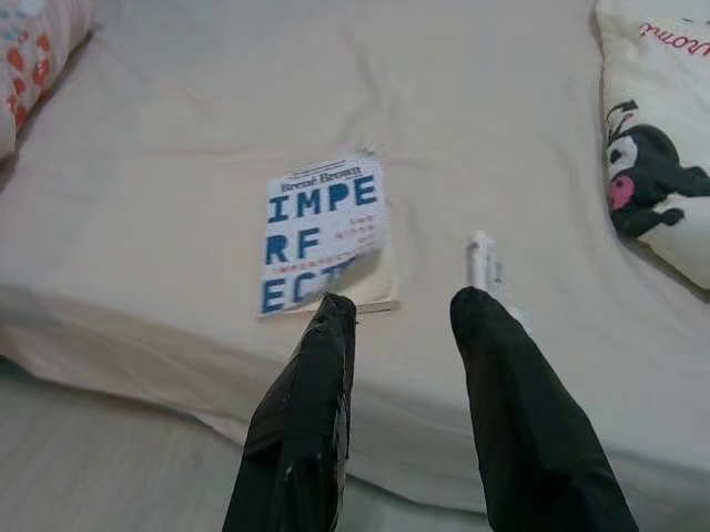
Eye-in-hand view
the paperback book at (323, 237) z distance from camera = 49.1 centimeters
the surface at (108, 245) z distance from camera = 52.5 centimeters
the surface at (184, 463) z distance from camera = 79.7 centimeters
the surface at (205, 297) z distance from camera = 47.8 centimeters
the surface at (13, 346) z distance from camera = 57.0 centimeters
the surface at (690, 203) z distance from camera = 42.9 centimeters
